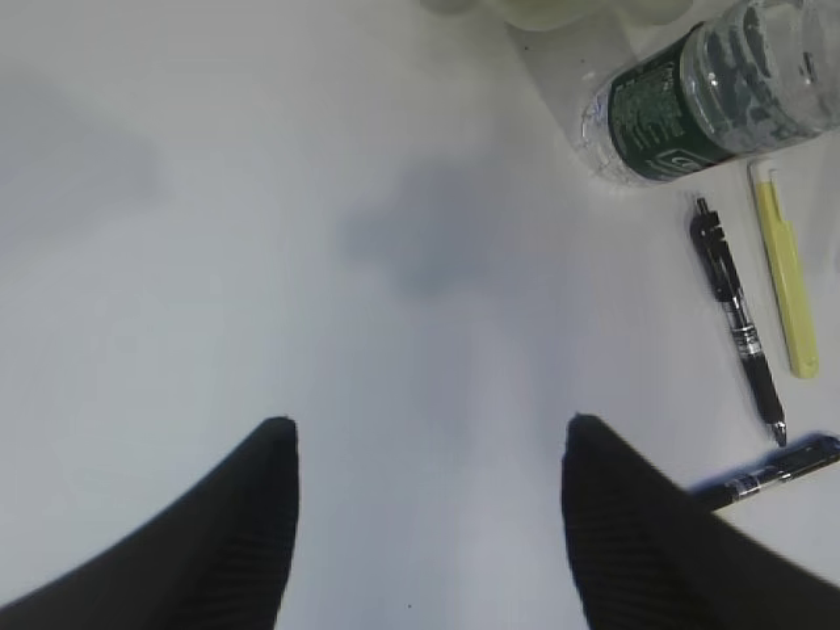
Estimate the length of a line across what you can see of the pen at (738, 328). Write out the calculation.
True size ≈ 14.3 cm
Edge pixels: (696, 200), (777, 443)
Size in pixels = √((777 − 696)² + (443 − 200)²) = 256 px
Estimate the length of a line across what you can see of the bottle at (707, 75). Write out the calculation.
True size ≈ 5.2 cm
Edge pixels: (694, 29), (732, 156)
Size in pixels = √((732 − 694)² + (156 − 29)²) = 133 px
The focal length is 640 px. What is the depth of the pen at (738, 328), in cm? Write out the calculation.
Distance from the camera = focal length × true size / size in pixels = 640 × 14.3 / 256 = 35.8 cm
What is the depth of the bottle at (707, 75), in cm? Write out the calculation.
Distance from the camera = focal length × true size / size in pixels = 640 × 5.2 / 133 = 25.0 cm
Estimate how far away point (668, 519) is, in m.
0.084
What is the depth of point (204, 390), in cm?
27.7
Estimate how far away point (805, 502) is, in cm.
37.2
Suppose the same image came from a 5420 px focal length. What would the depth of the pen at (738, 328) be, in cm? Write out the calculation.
Distance from the camera = focal length × true size / size in pixels = 5420 × 14.3 / 256 = 302.8 cm
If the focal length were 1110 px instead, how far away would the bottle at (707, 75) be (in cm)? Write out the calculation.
Distance from the camera = focal length × true size / size in pixels = 1110 × 5.2 / 133 = 43.4 cm
